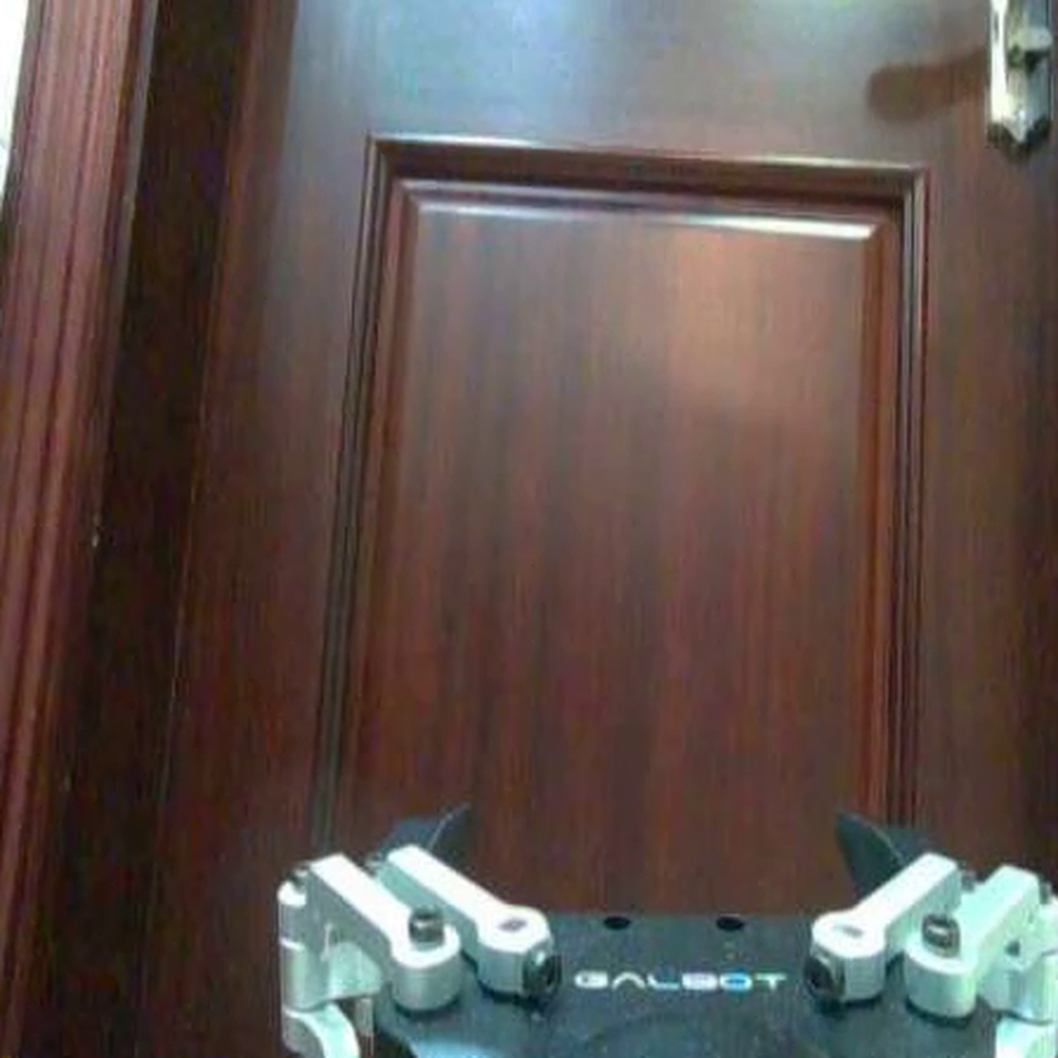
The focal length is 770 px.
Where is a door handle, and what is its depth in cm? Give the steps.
Location: (1009, 114)
Endpoints: (991, 73), (1050, 74)
Size in the image = √((1050 - 991)² + (74 - 73)²) = 59 px
True size ≈ 4.4 cm
Depth = focal length · true size / size in the image = 770 · 4.4 / 59 = 57.4 cm
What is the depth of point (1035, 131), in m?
0.59
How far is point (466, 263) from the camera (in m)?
0.60
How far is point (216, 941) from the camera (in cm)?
55.7
